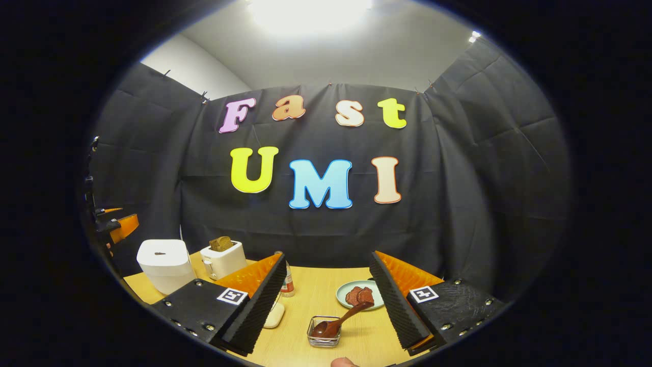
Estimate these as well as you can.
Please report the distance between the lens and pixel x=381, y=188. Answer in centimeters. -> 92.5 cm.
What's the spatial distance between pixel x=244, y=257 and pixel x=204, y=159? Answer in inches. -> 35.6 in.
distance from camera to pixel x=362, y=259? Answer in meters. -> 0.867 m.
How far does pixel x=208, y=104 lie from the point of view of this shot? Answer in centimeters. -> 114.5 cm.
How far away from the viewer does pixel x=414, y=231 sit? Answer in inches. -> 34.0 in.
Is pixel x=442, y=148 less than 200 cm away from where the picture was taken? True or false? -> True.
